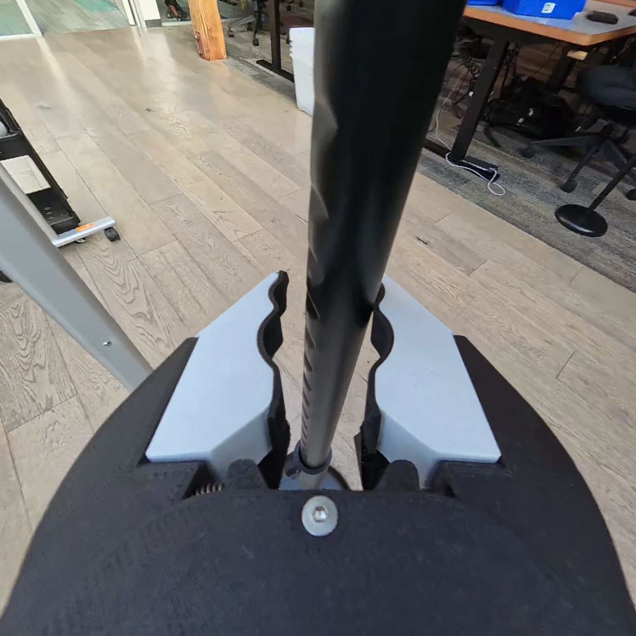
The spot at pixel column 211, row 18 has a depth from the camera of 2.46m.
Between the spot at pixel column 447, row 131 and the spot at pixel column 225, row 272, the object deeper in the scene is the spot at pixel column 447, row 131.
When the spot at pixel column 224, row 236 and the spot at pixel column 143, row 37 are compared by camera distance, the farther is the spot at pixel column 143, row 37.
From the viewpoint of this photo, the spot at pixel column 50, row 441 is 0.84m away.
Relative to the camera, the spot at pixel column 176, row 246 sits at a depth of 1.28m.
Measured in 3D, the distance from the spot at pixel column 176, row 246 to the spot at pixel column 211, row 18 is 2.51m.
